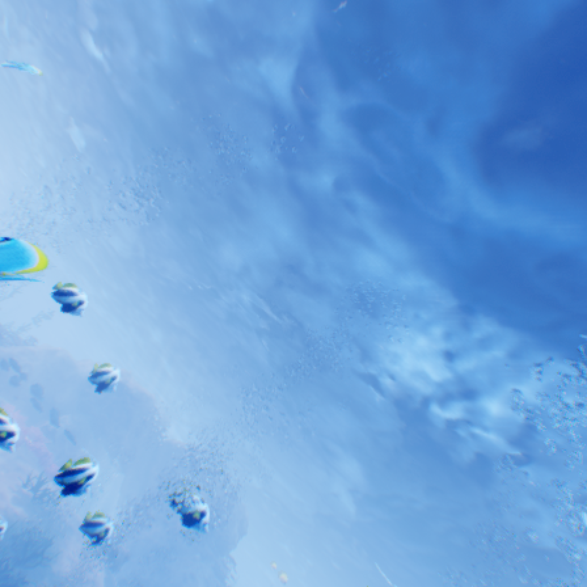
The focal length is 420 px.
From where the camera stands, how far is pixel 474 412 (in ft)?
44.3

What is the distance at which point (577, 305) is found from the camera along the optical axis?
9.64 meters

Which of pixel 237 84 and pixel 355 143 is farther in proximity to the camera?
pixel 237 84

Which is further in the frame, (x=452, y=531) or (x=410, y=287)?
(x=452, y=531)

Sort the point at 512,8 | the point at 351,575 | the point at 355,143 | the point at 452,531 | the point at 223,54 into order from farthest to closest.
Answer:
the point at 351,575 → the point at 452,531 → the point at 223,54 → the point at 355,143 → the point at 512,8

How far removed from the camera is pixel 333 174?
12068 mm

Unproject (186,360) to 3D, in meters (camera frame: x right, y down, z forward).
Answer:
(-8.13, 5.02, 31.00)

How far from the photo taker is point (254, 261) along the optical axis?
1731 centimetres

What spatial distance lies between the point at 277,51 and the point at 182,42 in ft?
13.8

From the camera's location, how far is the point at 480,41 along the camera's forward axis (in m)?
8.04

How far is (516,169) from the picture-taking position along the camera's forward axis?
8.88 m

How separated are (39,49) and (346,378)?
2244cm

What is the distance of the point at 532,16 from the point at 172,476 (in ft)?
92.5

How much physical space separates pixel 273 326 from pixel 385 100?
11554 mm

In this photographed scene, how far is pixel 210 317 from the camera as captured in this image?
23626 millimetres

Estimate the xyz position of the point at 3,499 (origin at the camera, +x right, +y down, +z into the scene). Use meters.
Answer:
(-10.50, 7.43, 14.44)

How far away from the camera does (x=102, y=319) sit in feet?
145

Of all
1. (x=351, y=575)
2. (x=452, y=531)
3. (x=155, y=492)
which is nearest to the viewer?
(x=452, y=531)

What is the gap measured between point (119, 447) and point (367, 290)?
831 inches

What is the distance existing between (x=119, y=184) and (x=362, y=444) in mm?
18349

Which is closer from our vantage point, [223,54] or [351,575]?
[223,54]

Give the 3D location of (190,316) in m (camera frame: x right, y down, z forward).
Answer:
(-6.49, 1.39, 25.62)

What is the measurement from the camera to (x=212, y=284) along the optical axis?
69.4 feet
